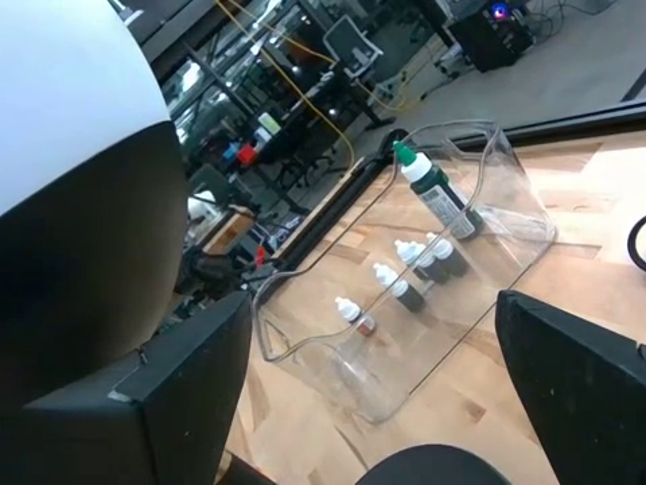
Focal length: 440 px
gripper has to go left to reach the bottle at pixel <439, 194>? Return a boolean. False
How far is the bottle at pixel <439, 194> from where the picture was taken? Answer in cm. About 38.7 centimeters from the camera.
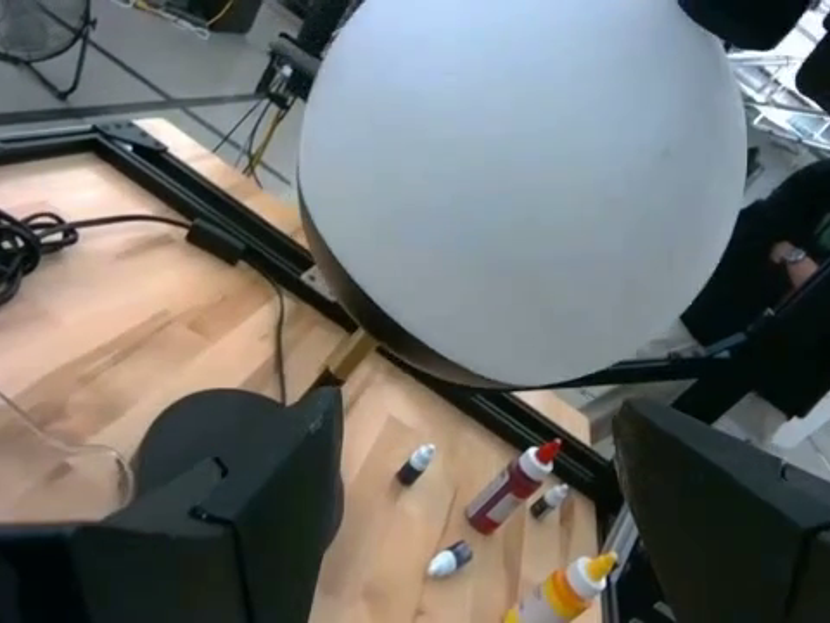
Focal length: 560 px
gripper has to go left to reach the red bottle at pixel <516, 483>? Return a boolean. False
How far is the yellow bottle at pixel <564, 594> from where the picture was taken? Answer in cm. About 42.1 centimeters from the camera.
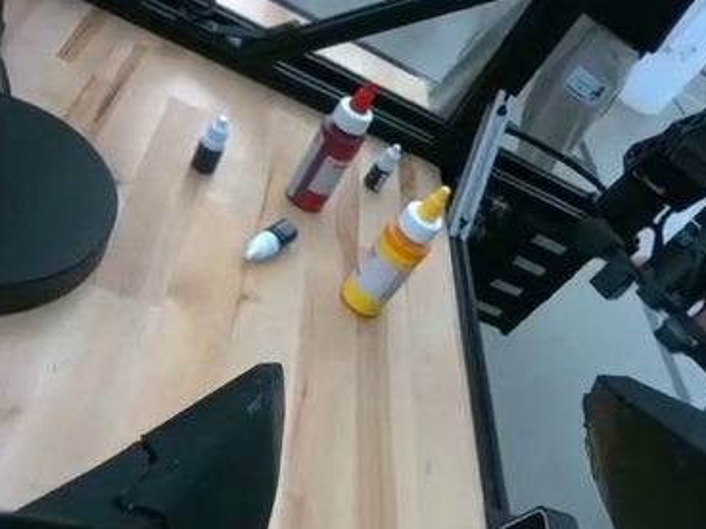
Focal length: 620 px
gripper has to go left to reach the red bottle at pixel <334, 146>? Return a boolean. True
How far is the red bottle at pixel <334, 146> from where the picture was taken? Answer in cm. About 46.9 centimeters from the camera.
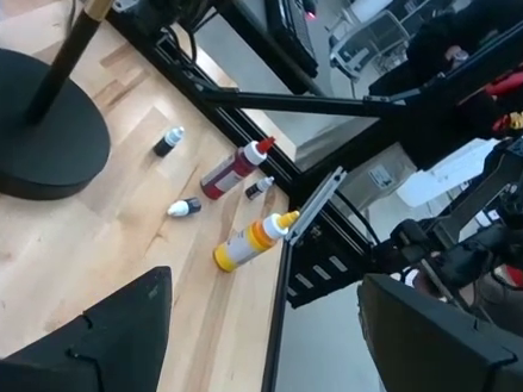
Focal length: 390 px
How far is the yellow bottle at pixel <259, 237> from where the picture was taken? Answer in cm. About 43.1 centimeters from the camera.
